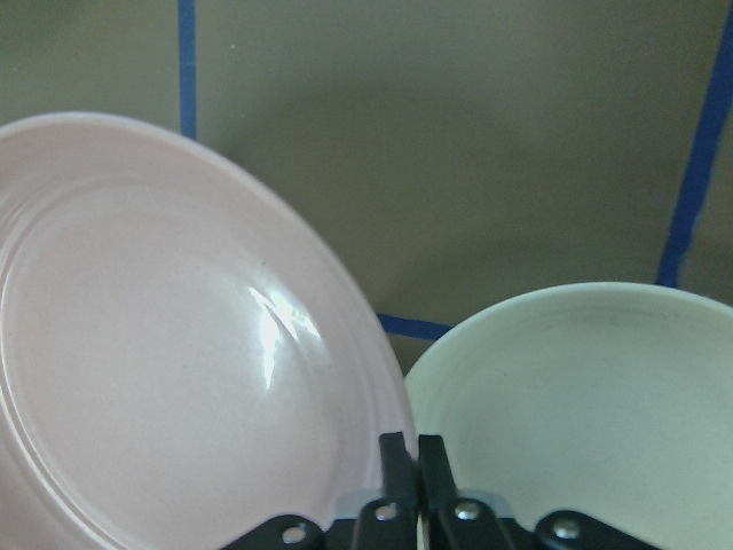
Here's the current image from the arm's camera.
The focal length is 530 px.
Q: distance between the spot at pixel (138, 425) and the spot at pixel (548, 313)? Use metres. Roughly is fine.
approximately 0.16 meters
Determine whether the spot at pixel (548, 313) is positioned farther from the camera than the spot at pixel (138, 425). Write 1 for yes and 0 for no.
1
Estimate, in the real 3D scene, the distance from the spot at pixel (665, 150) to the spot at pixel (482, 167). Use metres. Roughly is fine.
approximately 0.08 meters
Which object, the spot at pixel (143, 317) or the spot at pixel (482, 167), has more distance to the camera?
the spot at pixel (482, 167)
